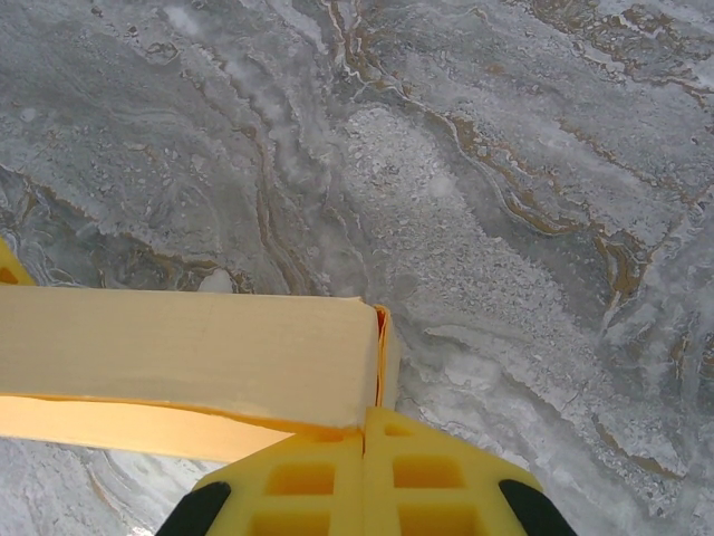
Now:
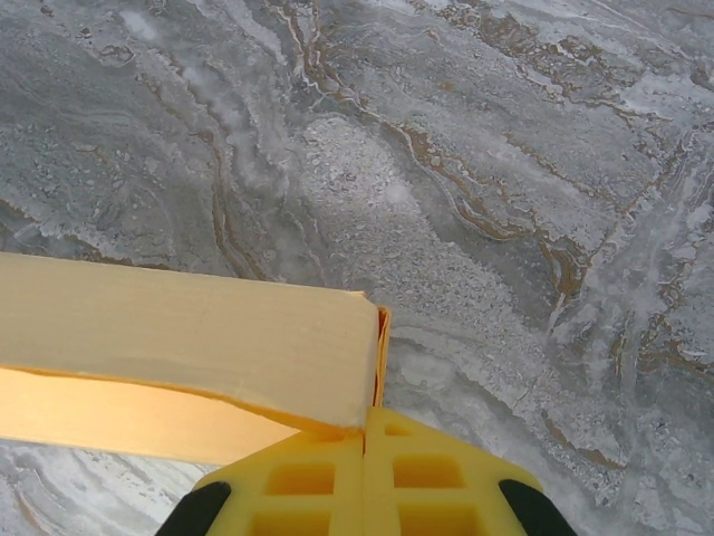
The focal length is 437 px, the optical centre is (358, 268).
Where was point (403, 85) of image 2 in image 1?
[448, 70]
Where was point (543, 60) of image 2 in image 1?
[603, 35]
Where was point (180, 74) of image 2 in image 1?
[222, 68]
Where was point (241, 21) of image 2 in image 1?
[281, 10]
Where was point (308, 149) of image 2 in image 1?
[350, 141]
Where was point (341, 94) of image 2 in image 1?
[384, 82]
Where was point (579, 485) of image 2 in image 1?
[631, 493]
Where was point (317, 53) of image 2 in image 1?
[358, 39]
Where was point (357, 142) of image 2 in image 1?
[400, 133]
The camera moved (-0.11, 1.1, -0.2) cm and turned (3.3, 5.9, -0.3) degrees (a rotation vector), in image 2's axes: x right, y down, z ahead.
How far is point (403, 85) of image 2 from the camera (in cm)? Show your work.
Same point in image 1: (448, 70)
Lens distortion: small
Corrected for the turn = (448, 70) rotated by (-3.3, -5.9, 0.3) degrees = (401, 103)
Parallax in y = 103 - 85 = 18 px
Pixels from centre = 103 - 268 = -165 px
Depth = (focal length * move down - pixels from centre * move ahead) / parallax = (437 * 1.1 - (-165) * (-0.2)) / 18 = (480.7 - 33) / 18 = 447.7 / 18 = 24.9 cm
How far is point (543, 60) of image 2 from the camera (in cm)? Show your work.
Same point in image 1: (603, 35)
Lens distortion: small
Corrected for the turn = (603, 35) rotated by (-3.3, -5.9, 0.3) degrees = (542, 78)
Parallax in y = 78 - 60 = 18 px
Pixels from centre = 78 - 268 = -190 px
Depth = (focal length * move down - pixels from centre * move ahead) / parallax = (437 * 1.1 - (-190) * (-0.2)) / 18 = (480.7 - 38) / 18 = 442.7 / 18 = 24.6 cm
